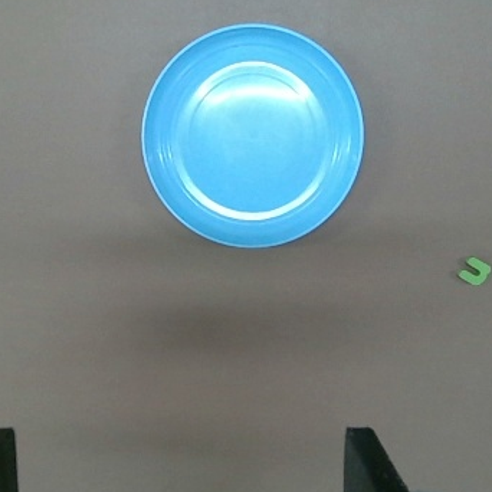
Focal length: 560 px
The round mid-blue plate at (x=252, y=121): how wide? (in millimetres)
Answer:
I'd estimate 196mm.
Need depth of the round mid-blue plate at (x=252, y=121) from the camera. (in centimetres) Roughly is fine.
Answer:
Estimated at 51cm.
